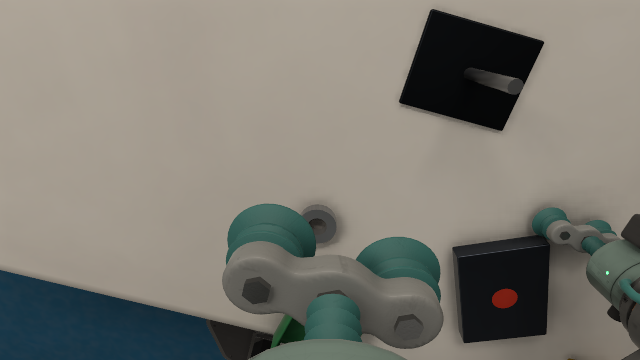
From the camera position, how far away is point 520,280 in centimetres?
36.2

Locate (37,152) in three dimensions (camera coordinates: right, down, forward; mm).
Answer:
(-289, -28, 357)

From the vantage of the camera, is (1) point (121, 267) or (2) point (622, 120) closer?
(2) point (622, 120)

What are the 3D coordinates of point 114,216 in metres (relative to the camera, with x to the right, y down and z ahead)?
(-0.225, 0.040, 0.382)

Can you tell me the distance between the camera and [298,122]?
33.1cm

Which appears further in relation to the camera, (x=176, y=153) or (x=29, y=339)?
(x=29, y=339)

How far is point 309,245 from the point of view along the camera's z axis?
0.414ft

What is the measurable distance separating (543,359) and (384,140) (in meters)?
0.346

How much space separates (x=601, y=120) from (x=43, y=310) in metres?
1.885

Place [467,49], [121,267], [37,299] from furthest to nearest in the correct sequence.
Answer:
[37,299], [121,267], [467,49]

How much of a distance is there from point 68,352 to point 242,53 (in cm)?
181.2

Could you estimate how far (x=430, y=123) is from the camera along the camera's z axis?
12.80 inches

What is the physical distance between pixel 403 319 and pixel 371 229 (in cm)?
26.7

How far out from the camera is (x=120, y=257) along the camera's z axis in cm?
40.2

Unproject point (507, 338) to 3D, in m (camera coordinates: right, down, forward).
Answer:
(0.211, 0.178, 0.392)

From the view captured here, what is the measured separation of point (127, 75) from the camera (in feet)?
1.060

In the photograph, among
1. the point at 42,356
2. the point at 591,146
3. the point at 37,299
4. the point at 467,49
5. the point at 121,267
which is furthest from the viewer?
the point at 42,356

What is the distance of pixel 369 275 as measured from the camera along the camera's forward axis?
0.108 metres

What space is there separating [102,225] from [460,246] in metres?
0.391

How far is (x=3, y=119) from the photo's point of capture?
13.61 inches

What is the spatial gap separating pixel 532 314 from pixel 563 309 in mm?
51

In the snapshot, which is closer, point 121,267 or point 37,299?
point 121,267

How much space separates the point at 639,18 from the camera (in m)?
0.284
